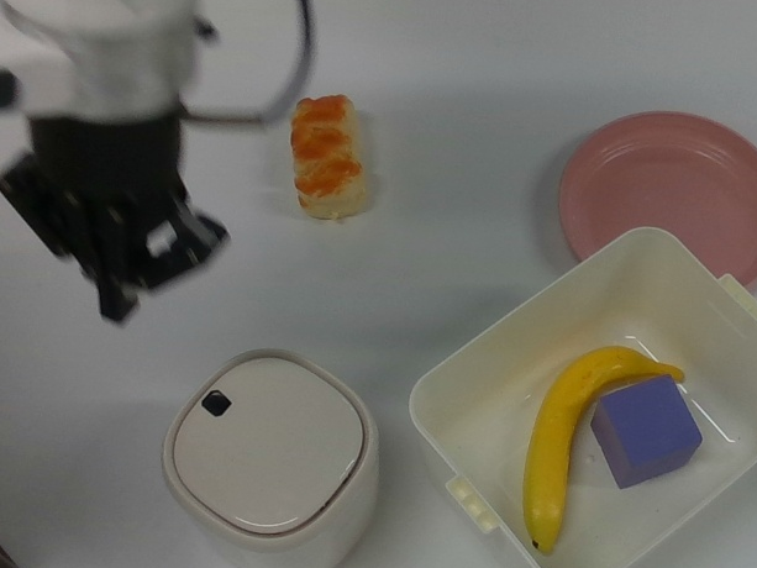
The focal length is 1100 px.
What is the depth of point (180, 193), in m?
0.58
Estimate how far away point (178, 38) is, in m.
0.49
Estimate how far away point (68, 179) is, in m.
0.54
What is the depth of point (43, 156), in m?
0.53
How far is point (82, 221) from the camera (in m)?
0.59
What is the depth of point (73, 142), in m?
0.52
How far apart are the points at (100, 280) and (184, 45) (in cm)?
18.4
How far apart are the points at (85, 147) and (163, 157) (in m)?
0.04
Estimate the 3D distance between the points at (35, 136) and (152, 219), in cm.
7.2
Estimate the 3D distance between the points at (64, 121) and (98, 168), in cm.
2.8
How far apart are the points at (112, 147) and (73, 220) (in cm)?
8.5
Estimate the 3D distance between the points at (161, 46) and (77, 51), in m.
0.04
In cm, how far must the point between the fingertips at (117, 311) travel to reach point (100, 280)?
3.7
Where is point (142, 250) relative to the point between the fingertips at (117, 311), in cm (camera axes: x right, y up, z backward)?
2.6, 3.4, 3.7
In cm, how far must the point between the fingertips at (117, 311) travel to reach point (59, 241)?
6.4
